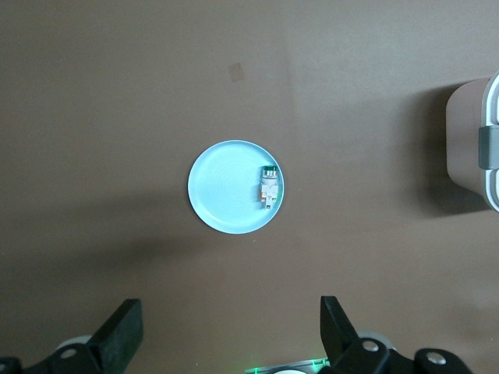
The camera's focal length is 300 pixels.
Q: Ignore everything else; how wide is the blue plate at column 226, row 173? Say it as you would aloud.
A: Nineteen centimetres
Q: Checking: how far is the blue plate at column 226, row 173 from my camera right now? Say it as you would aloud.
A: Fifty-nine centimetres
